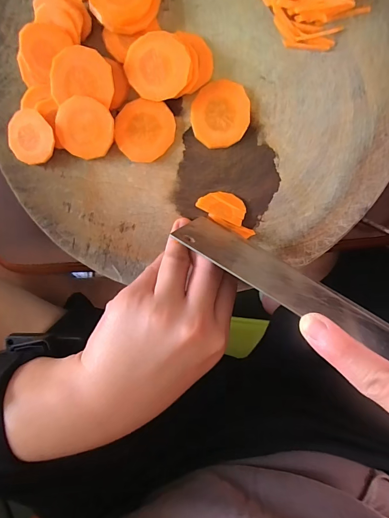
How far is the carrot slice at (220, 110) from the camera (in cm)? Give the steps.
Endpoints: (221, 79), (221, 148)
Actual span ≈ 5.4 cm
Span in pixels = 148 - 79 = 69 px
Focal length ≈ 320 px
Distance = focal length * actual span / span in pixels = 320 * 5.4 / 69 = 25.0 cm
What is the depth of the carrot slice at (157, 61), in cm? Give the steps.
Endpoints: (158, 30), (158, 102)
Actual span ≈ 5.3 cm
Span in pixels = 102 - 30 = 72 px
Distance = focal length * actual span / span in pixels = 320 * 5.3 / 72 = 23.6 cm
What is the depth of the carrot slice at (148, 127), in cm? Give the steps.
Endpoints: (141, 98), (141, 163)
Actual span ≈ 5.2 cm
Span in pixels = 163 - 98 = 65 px
Distance = focal length * actual span / span in pixels = 320 * 5.2 / 65 = 25.6 cm
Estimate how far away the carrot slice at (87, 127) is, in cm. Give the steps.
Endpoints: (85, 96), (85, 159)
Actual span ≈ 4.9 cm
Span in pixels = 159 - 96 = 63 px
Distance = focal length * actual span / span in pixels = 320 * 4.9 / 63 = 24.9 cm
